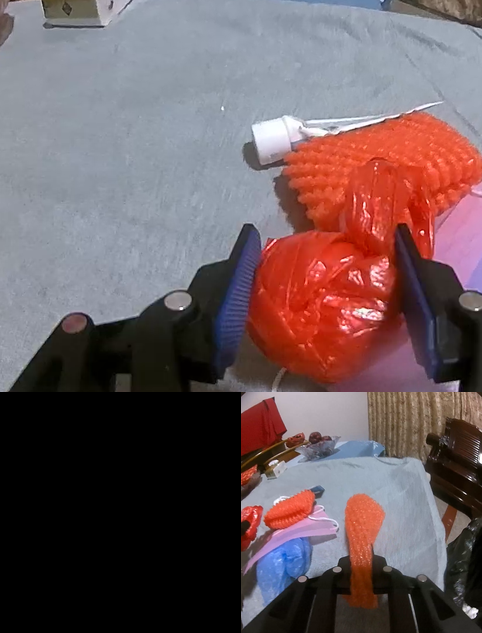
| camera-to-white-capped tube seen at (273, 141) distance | 222 mm |
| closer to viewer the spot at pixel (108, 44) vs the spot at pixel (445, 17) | the spot at pixel (108, 44) |
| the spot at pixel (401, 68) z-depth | 306 mm |
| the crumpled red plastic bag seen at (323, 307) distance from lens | 97 mm |
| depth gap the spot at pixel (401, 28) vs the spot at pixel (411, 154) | 155 mm |
